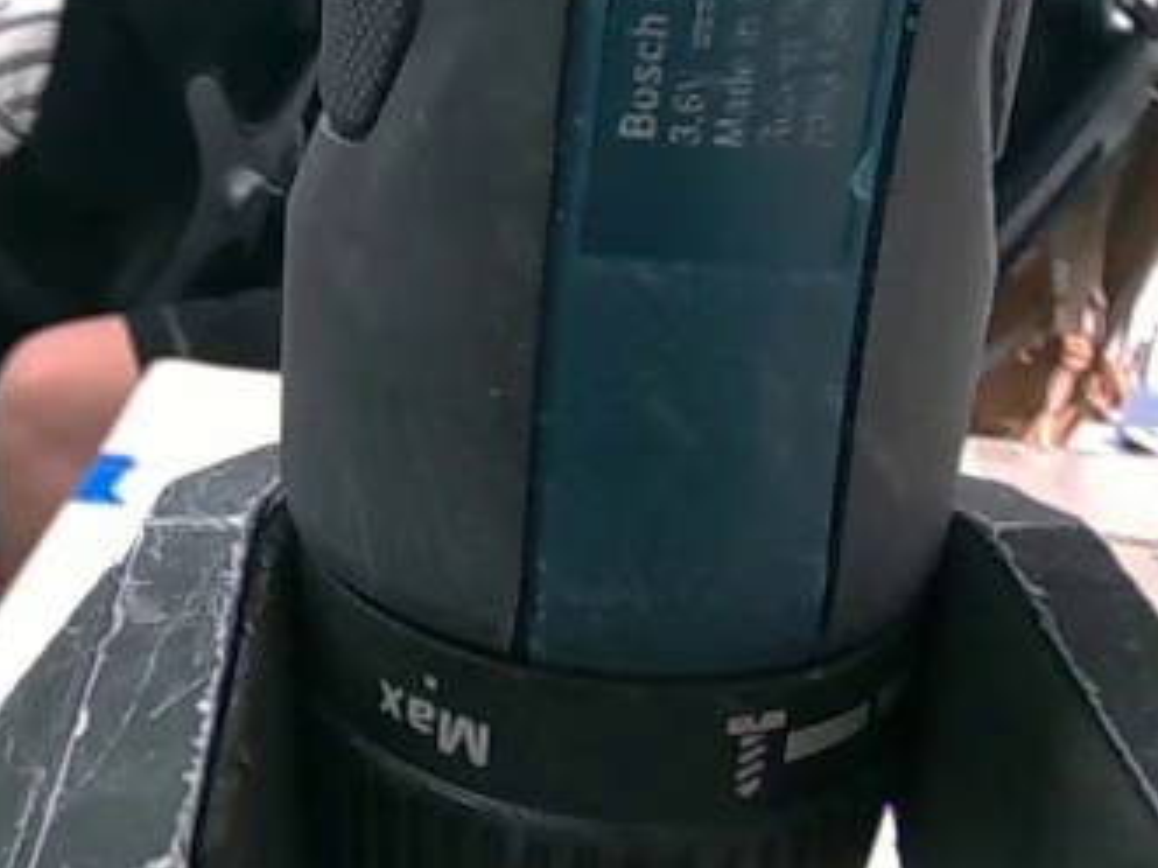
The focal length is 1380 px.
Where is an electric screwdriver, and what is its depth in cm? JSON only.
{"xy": [641, 236], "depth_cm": 6.1}
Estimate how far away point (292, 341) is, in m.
0.073
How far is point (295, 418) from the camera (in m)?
0.074
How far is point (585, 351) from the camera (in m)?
0.063
